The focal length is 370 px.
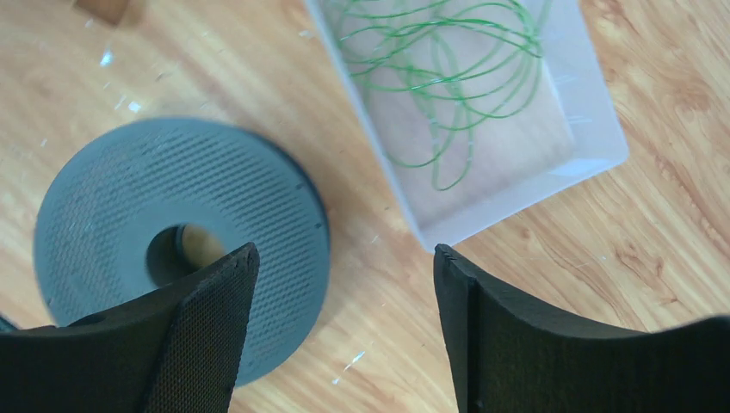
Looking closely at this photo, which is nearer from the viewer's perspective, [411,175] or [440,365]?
[411,175]

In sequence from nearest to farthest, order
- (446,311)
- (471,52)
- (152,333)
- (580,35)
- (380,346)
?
(152,333), (446,311), (580,35), (471,52), (380,346)

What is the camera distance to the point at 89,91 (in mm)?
297

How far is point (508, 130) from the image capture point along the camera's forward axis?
323 millimetres

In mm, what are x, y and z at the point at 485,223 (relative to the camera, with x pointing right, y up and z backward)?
(93, -14, -276)

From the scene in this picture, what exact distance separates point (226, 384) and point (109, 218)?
0.191m

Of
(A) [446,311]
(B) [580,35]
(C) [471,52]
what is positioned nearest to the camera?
(A) [446,311]

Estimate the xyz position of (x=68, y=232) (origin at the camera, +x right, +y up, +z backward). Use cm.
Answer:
(-19.8, -1.9, -24.7)

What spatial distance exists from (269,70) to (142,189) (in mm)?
135

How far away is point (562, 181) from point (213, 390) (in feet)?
0.907

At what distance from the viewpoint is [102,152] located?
0.241 meters

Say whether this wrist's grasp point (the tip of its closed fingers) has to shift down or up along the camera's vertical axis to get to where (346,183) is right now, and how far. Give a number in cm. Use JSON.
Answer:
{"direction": "up", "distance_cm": 3.7}

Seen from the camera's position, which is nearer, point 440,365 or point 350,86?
point 350,86

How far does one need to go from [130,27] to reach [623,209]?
0.456m

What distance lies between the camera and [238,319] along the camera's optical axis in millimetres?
124

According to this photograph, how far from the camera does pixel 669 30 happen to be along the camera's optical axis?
32.1cm

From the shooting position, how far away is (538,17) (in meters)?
0.307

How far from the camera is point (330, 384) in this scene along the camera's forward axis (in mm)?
348

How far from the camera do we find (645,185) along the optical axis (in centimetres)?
34.1

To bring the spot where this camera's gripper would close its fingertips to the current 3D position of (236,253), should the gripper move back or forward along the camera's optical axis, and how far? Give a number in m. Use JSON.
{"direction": "back", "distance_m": 0.022}

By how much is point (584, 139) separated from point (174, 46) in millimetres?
349

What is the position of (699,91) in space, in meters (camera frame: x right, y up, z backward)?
(0.304, 0.102, -0.331)

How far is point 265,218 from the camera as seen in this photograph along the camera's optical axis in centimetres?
25.5

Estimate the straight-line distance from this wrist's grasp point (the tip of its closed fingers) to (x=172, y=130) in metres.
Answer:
0.166

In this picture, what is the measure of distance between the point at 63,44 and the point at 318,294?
11.11 inches

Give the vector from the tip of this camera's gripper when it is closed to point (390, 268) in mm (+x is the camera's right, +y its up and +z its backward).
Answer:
(32, -39, -186)

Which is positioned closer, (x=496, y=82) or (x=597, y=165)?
(x=597, y=165)
